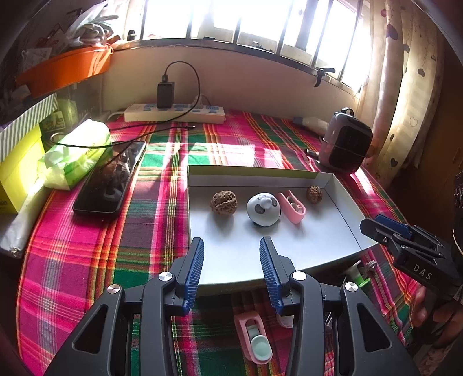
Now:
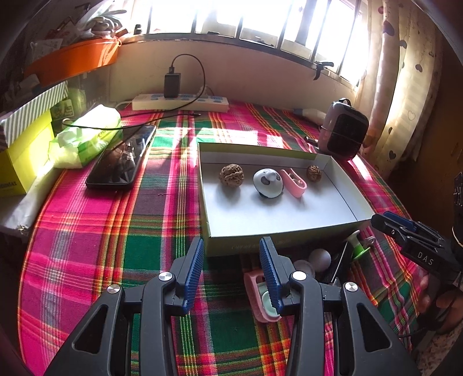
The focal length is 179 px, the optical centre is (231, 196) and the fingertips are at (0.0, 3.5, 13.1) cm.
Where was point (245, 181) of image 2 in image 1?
[239, 208]
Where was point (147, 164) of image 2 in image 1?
[135, 187]
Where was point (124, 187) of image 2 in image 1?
[111, 215]
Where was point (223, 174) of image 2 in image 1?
[215, 202]
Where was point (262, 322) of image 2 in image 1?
[252, 362]
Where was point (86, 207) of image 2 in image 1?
[74, 236]
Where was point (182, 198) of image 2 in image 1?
[171, 228]
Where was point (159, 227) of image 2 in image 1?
[146, 262]
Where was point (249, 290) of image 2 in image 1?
[239, 332]
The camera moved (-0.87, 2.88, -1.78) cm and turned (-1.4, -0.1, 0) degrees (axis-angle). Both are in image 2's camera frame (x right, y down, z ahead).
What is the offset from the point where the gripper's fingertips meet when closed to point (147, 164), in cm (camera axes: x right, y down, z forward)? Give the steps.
In image 1: (135, 187)
Lens distortion: too large to triangulate
Depth ~ 23.6 cm
Right of the camera ~ -12.2 cm
Down from the camera ~ -4.6 cm
Offset = (right, down, depth) - fingertips = (-12.2, -4.6, 23.6) - (0.0, 3.5, 13.1) = (-12.2, -8.1, 10.5) cm
Would the fingertips close on that exact spot? no
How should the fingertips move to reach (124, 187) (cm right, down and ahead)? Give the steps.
In image 1: (111, 215)
Lens distortion: too large to triangulate
Depth ~ 19.1 cm
Right of the camera ~ -13.1 cm
Down from the camera ~ -1.1 cm
Offset = (right, down, depth) - fingertips = (-13.1, -1.1, 19.1) - (0.0, 3.5, 13.1) = (-13.1, -4.6, 6.0) cm
Would the fingertips close on that exact spot? no
